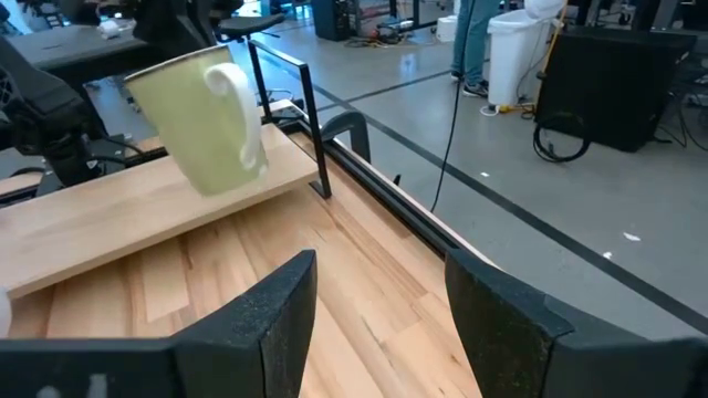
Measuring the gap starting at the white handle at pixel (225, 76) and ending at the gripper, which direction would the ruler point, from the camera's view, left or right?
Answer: Right
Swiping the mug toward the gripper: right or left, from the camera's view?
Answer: Right
